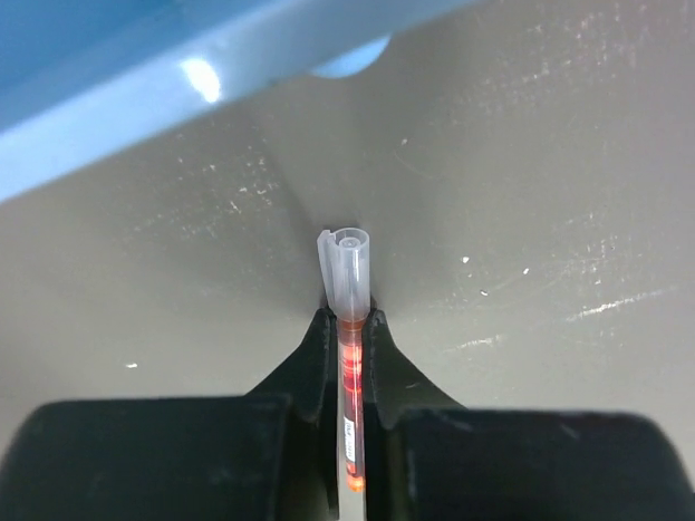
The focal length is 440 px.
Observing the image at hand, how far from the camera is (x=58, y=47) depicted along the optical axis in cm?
9.4

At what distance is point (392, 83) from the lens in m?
0.102

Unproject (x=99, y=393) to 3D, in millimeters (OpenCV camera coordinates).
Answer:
(-101, 54, 176)

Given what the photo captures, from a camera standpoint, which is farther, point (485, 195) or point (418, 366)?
point (418, 366)

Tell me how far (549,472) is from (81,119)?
11.4cm

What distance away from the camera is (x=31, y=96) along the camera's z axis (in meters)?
0.098

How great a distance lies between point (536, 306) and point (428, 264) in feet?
0.145

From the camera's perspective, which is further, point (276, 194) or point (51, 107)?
point (276, 194)

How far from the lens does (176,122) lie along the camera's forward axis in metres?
0.106

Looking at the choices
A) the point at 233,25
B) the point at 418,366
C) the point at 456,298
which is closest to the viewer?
the point at 233,25

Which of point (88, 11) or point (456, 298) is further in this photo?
point (456, 298)

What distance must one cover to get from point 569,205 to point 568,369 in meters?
0.081

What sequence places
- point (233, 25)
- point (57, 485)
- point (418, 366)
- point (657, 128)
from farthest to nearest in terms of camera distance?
point (418, 366) > point (657, 128) > point (233, 25) > point (57, 485)

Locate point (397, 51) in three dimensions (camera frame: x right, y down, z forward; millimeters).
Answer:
(11, -47, 97)

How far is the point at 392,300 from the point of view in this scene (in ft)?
0.480

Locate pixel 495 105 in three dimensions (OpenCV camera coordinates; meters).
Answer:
(0.036, -0.038, 0.106)

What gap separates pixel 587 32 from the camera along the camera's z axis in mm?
96

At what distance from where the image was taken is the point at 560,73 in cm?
10.1

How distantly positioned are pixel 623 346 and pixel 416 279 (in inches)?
3.58

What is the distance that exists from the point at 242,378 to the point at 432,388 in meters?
0.110

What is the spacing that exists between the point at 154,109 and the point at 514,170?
0.092 m

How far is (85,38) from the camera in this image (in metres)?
0.093

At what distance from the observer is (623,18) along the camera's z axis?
94 millimetres
